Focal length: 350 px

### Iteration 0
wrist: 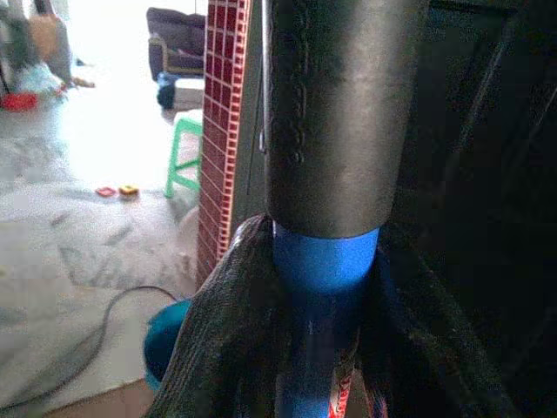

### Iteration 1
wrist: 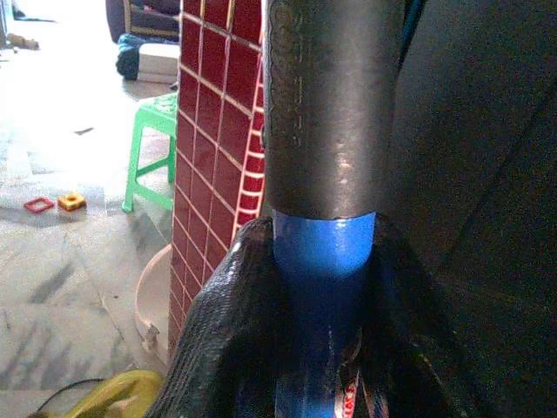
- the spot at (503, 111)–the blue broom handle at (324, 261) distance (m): 0.322
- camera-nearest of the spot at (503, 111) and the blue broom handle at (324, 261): blue broom handle at (324, 261)
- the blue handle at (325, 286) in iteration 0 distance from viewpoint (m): 0.066
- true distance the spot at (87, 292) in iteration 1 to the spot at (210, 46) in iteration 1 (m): 0.895
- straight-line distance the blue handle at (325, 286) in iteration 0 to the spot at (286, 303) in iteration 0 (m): 0.009
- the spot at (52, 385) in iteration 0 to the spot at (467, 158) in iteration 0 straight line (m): 1.112
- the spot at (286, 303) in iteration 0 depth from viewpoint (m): 0.070
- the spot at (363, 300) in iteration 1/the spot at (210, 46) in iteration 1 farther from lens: spot at (210, 46) in iteration 1
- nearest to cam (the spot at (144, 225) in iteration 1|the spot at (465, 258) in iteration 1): spot at (465, 258) in iteration 1
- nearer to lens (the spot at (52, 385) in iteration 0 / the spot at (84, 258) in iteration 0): spot at (52, 385) in iteration 0
